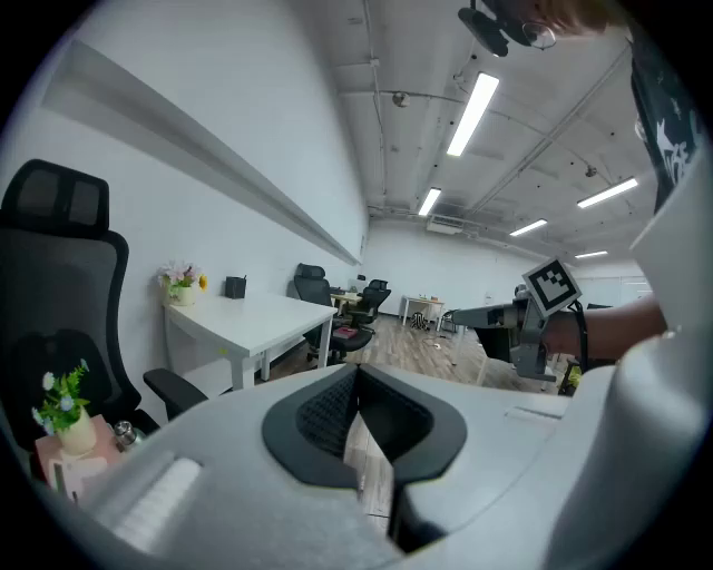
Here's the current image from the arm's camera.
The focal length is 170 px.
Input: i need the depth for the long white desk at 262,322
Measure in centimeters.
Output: Around 59.4cm.
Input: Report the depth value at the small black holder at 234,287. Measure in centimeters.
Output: Around 82.4cm.
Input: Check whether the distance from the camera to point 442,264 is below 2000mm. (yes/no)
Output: No.
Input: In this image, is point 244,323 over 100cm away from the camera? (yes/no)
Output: No.
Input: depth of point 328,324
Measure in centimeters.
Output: Around 111.9cm.
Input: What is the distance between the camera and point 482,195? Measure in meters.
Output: Around 3.098m.
